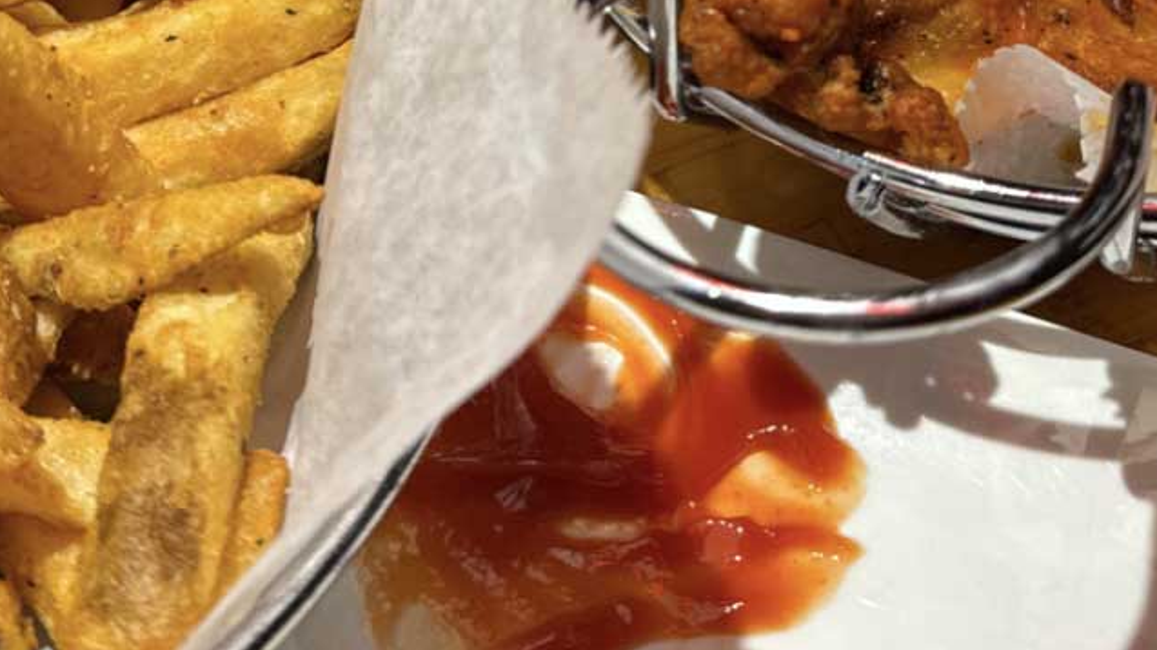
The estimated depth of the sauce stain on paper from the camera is 38 cm.
